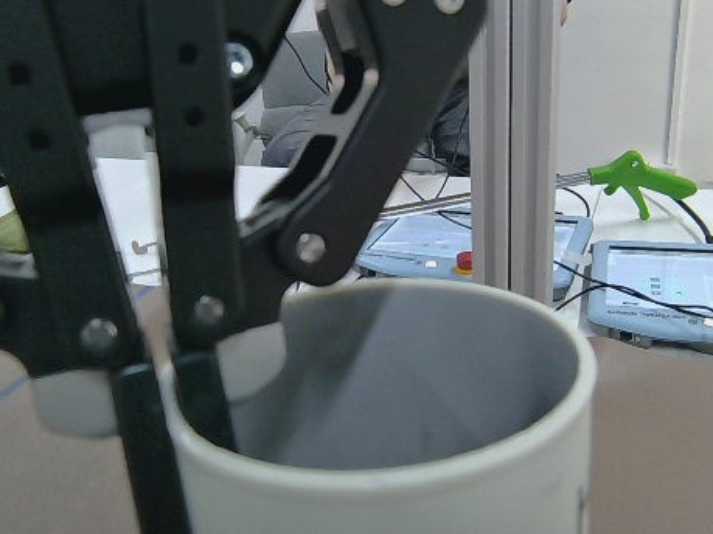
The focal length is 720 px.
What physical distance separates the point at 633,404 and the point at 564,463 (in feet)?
1.500

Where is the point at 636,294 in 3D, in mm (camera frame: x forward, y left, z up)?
(825, -320, -31)

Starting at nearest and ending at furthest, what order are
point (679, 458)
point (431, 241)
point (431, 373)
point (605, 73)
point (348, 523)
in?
point (348, 523) < point (431, 373) < point (679, 458) < point (431, 241) < point (605, 73)

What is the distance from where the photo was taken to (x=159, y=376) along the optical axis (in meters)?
0.121

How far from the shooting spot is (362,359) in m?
0.177

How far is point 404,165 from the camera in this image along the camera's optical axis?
128 millimetres

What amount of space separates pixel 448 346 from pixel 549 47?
0.380 metres

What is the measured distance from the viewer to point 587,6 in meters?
2.218

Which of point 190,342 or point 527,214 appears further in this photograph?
point 527,214

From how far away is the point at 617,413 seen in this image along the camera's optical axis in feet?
1.741

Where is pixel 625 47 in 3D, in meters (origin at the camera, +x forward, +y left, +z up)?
(2.233, -0.847, 0.693)

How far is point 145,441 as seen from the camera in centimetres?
12.0

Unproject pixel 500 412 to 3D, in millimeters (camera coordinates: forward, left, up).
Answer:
(169, -34, -34)

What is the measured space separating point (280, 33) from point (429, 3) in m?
0.027

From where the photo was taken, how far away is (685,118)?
7.429 ft

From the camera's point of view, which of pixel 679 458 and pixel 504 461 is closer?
pixel 504 461

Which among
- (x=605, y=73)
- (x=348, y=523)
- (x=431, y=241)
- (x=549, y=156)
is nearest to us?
(x=348, y=523)

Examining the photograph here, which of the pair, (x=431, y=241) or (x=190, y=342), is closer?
(x=190, y=342)

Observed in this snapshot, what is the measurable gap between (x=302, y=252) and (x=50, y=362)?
1.77 inches

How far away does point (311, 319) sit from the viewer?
0.559ft

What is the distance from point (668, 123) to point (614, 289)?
1675mm

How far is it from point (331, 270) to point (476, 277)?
0.476m

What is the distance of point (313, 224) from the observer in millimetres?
127
